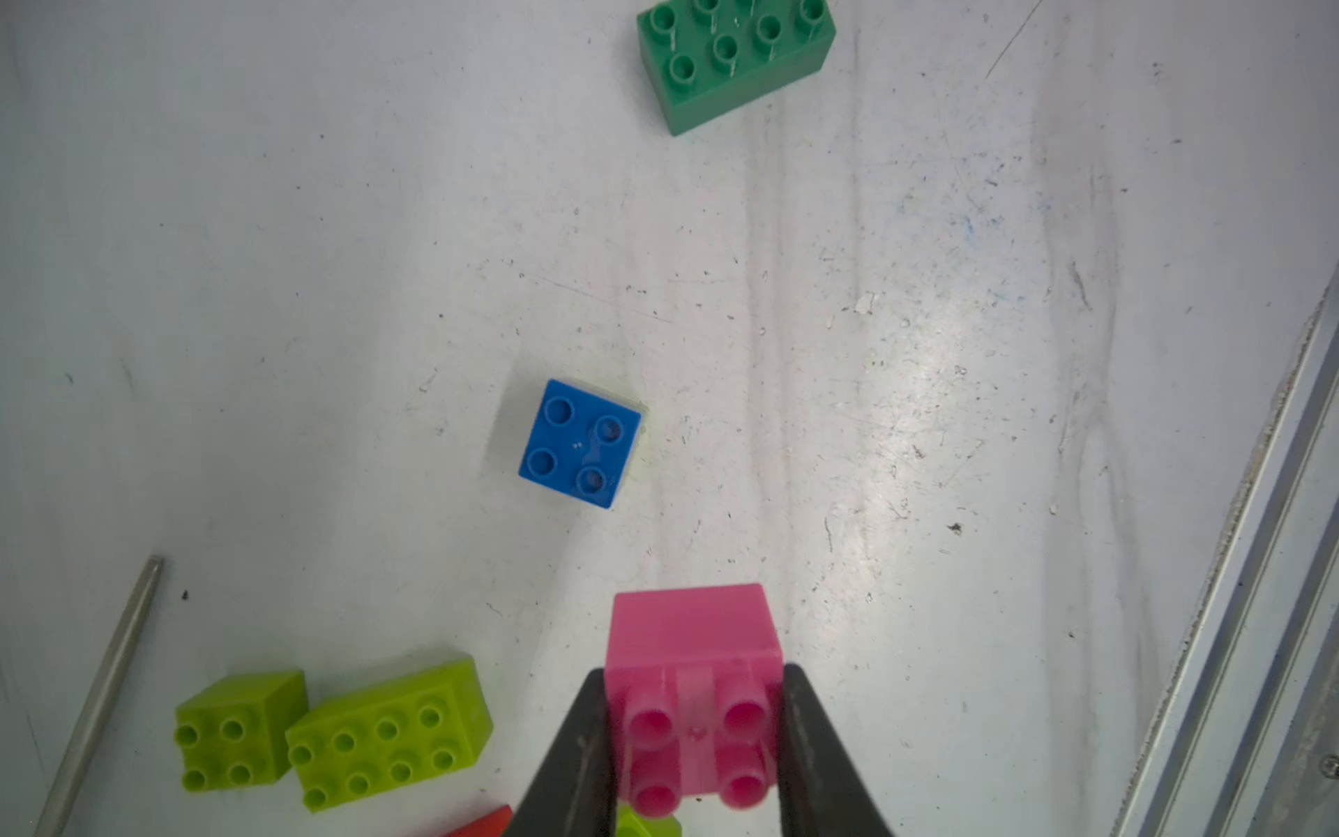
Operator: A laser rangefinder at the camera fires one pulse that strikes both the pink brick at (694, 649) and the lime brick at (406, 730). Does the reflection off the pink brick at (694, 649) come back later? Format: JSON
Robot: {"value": "no"}
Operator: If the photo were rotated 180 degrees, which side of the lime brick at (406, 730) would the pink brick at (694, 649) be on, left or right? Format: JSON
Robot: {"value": "left"}
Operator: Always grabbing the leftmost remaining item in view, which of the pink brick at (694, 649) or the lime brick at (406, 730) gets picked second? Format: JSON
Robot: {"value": "the pink brick"}
